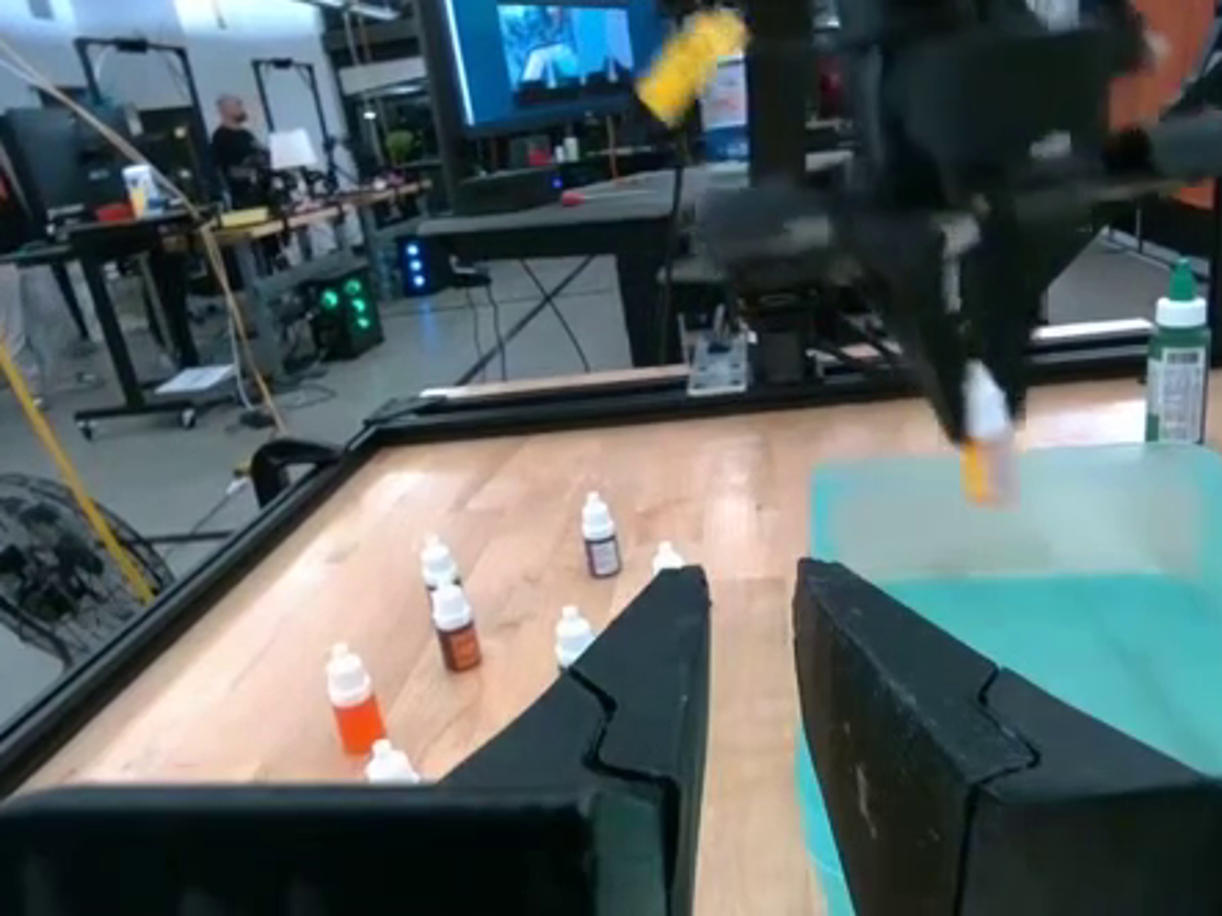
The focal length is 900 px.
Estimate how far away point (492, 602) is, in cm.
50.7
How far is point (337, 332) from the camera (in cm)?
451.2
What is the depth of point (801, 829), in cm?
31.8
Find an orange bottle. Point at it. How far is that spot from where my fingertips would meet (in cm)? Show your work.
Where the fingertips would meet: at (741, 586), depth ≈ 11.0 cm
Orange bottle: at (348, 677), depth ≈ 38.5 cm
Ahead = object depth − fingertip depth = 38.5 − 11.0 = 27.5 cm
Right of the fingertips ≈ -14.4 cm
Down from the fingertips ≈ 8.8 cm
Total distance = √(ahead² + right² + down²) = √(27.5² + (-14.4)² + 8.8²) = 32.3 cm
